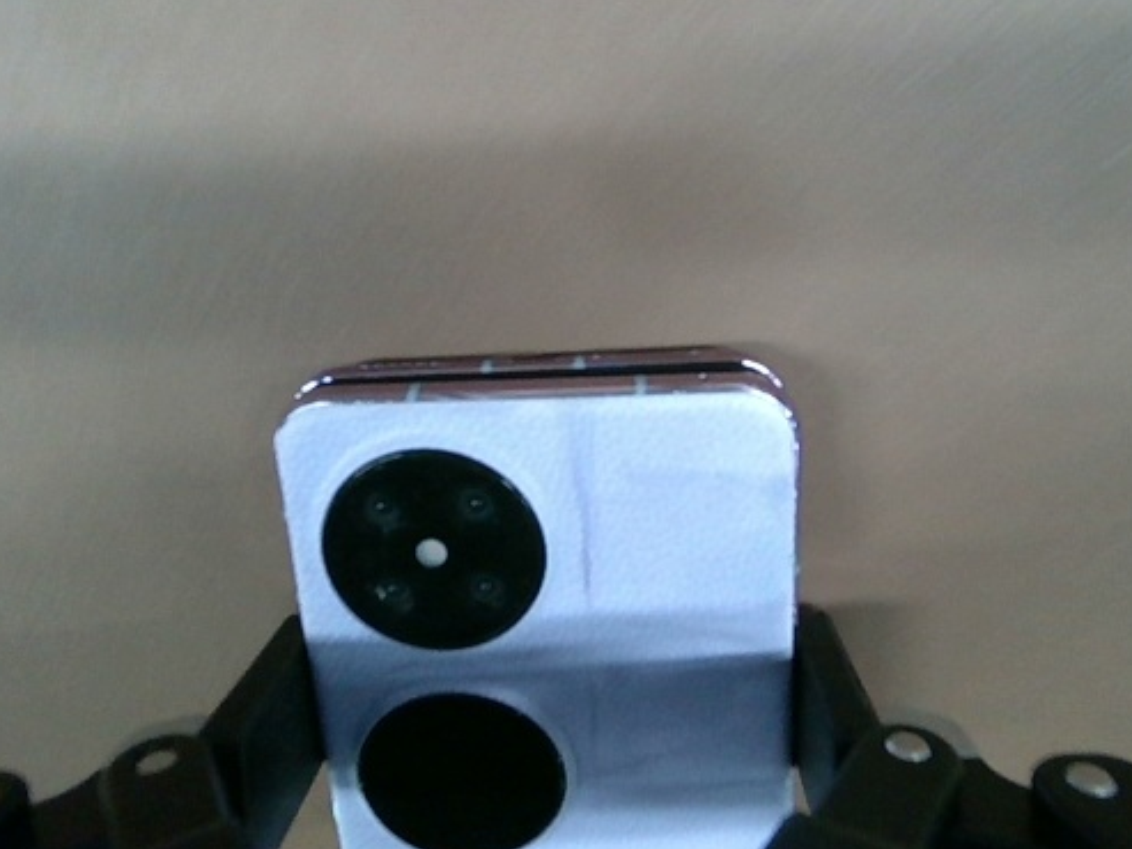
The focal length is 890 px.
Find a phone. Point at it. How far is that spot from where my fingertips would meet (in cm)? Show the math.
Where the fingertips would meet: at (559, 638), depth ~ 16.4 cm
Phone: at (545, 542), depth ~ 12.5 cm
Forward = object depth - fingertip depth = 12.5 - 16.4 = -3.9 cm
Right of the fingertips ~ 0.1 cm
Down from the fingertips ~ -2.8 cm
Distance = sqrt(forward**2 + right**2 + down**2) = sqrt((-3.9)**2 + 0.1**2 + (-2.8)**2) = 4.8 cm
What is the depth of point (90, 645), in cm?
15.3
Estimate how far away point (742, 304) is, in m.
0.136
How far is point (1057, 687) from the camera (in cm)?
15.1
